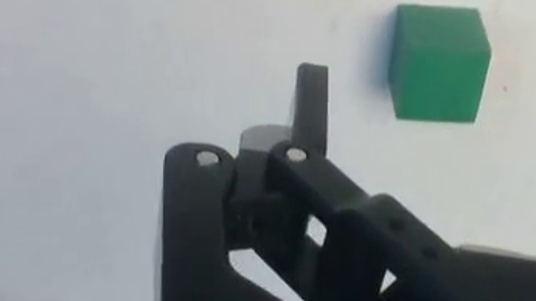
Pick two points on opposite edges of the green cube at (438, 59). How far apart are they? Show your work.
Physical size ~ 6.9 cm
Opposite edges: (435, 121), (442, 7)
Apparent size = sqrt((442 - 435)**2 + (121 - 7)**2) = 114 px
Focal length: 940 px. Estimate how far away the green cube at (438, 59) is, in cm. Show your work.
Distance = focal length * physical size / apparent size = 940 * 6.9 / 114 = 56.9 cm
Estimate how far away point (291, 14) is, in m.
0.565
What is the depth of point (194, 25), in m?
0.566
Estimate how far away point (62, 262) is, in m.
0.682
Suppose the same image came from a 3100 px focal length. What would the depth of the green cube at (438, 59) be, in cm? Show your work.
Distance = focal length * physical size / apparent size = 3100 * 6.9 / 114 = 187.6 cm
